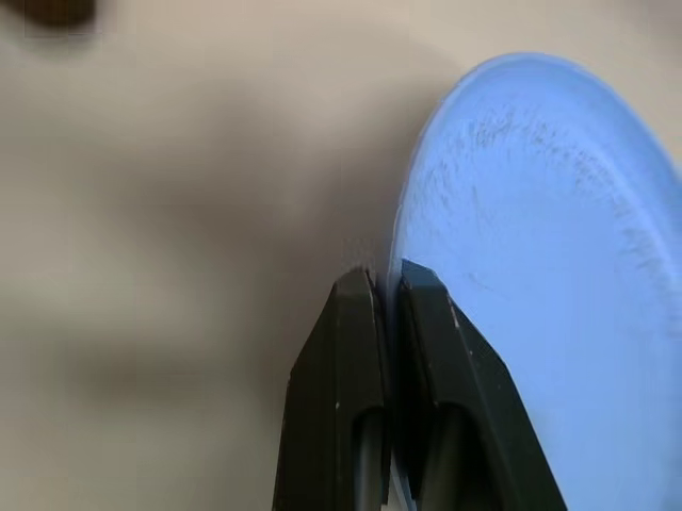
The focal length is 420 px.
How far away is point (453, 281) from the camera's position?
0.123m

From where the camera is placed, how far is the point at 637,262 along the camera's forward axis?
186 millimetres

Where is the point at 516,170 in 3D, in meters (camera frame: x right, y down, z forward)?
(0.066, -0.031, 0.152)

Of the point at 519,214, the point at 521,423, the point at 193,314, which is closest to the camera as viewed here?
the point at 521,423

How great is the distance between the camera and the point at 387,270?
0.087 m

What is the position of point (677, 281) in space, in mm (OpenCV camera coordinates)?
(157, 12, 191)

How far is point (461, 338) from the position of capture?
0.227 ft

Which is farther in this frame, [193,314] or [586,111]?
[586,111]

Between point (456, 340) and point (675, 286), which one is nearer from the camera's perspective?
point (456, 340)

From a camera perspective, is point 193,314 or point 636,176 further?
point 636,176

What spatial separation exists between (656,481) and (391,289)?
0.144m

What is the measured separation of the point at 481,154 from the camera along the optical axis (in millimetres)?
141

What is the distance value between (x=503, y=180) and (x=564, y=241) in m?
0.040

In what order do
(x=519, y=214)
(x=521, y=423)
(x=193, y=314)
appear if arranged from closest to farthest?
1. (x=521, y=423)
2. (x=193, y=314)
3. (x=519, y=214)

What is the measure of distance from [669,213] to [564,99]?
81 millimetres

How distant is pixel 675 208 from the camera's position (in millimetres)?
192

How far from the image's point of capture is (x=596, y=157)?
0.180m

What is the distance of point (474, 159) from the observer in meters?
0.138

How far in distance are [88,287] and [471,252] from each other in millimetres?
107

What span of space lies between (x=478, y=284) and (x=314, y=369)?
3.19 inches

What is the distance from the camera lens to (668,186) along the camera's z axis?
0.191 metres

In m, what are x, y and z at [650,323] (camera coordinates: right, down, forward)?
(0.137, 0.030, 0.180)

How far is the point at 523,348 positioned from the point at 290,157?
0.098 meters
